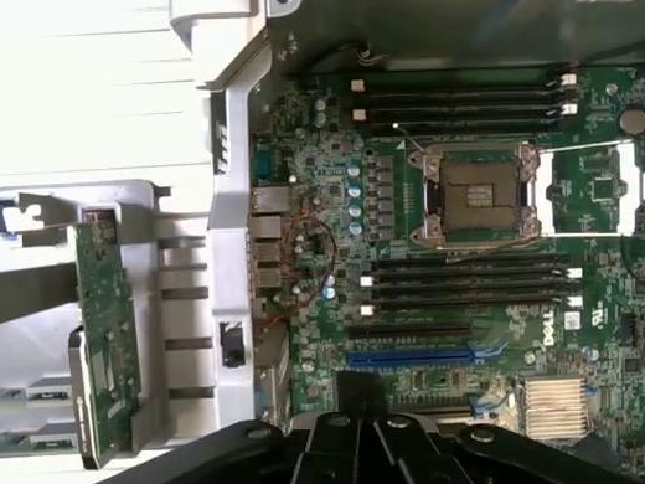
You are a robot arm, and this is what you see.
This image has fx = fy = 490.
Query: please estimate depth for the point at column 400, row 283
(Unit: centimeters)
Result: 35.9 cm
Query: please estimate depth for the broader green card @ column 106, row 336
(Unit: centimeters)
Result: 31.8 cm
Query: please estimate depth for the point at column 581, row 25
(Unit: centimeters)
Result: 28.6 cm
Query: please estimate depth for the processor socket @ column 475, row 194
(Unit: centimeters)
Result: 35.8 cm
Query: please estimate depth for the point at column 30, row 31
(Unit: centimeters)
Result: 38.0 cm
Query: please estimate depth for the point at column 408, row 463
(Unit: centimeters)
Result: 9.0 cm
